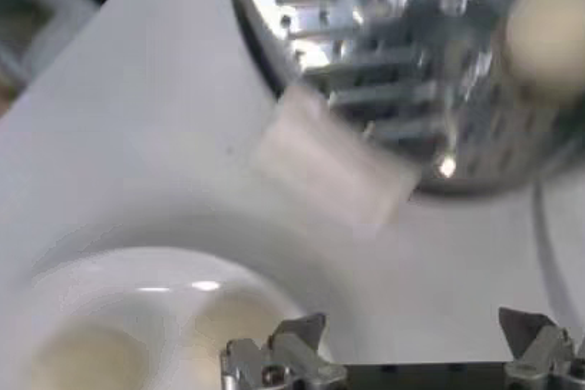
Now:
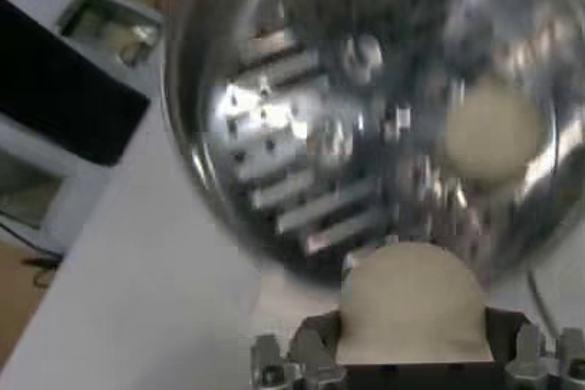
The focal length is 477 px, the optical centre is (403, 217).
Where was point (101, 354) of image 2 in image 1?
[75, 170]
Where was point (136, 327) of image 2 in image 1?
[120, 150]
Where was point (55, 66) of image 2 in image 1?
out of view
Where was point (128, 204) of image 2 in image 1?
[134, 14]
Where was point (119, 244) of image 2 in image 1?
[117, 56]
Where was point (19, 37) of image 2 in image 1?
out of view
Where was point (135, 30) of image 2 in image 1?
out of view
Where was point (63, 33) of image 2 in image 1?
out of view
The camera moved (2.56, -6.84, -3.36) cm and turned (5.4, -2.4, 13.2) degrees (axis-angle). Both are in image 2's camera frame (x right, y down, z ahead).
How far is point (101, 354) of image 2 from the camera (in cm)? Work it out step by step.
In image 1: (75, 170)
Lens distortion: small
Corrected for the turn = (75, 170) rotated by (-5.4, 2.4, -13.2) degrees = (106, 287)
Parallax in y = 287 - 354 = -67 px
Pixels from centre = 287 - 217 = 70 px
Depth = (focal length * move down - pixels from centre * move ahead) / parallax = (477 * (-6.84) - 70 * (-3.36)) / (-67) = (-3262.68 - (-235.2)) / (-67) = -3027.48 / (-67) = 45.2 cm
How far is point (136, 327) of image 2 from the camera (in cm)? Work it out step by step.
In image 1: (120, 150)
Lens distortion: small
Corrected for the turn = (120, 150) rotated by (-5.4, 2.4, -13.2) degrees = (144, 258)
Parallax in y = 258 - 327 = -69 px
Pixels from centre = 258 - 217 = 41 px
Depth = (focal length * move down - pixels from centre * move ahead) / parallax = (477 * (-6.84) - 41 * (-3.36)) / (-69) = (-3262.68 - (-137.76)) / (-69) = -3124.92 / (-69) = 45.3 cm
